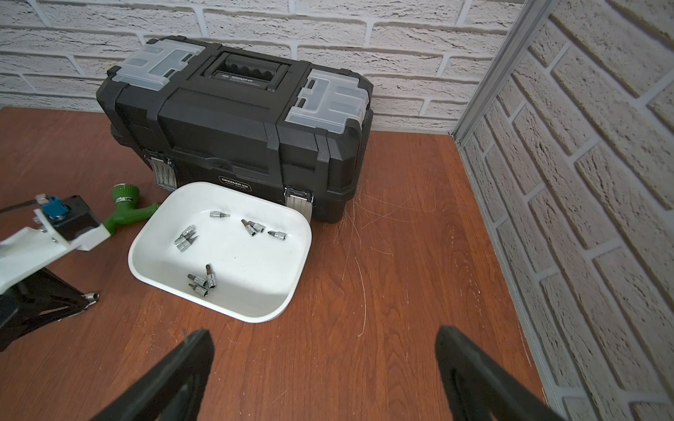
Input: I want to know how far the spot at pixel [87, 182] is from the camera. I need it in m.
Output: 0.439
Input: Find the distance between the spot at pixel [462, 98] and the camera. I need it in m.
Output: 0.562
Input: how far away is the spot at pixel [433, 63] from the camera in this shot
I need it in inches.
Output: 19.8
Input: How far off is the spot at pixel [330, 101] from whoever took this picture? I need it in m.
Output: 0.341
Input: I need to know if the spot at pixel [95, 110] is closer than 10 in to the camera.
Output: No
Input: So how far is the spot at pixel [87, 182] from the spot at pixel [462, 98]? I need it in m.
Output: 0.807
